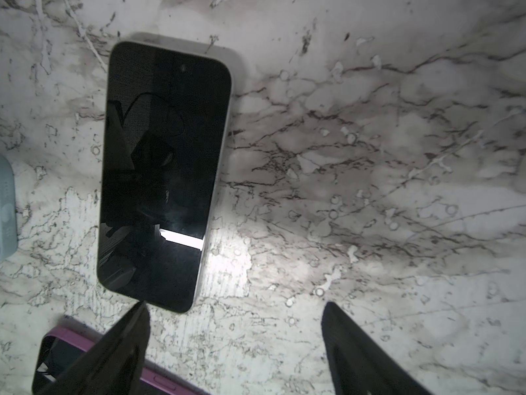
Give me the fingertip distance to the purple-cased phone. Measure in mm. Number only.
=> 119
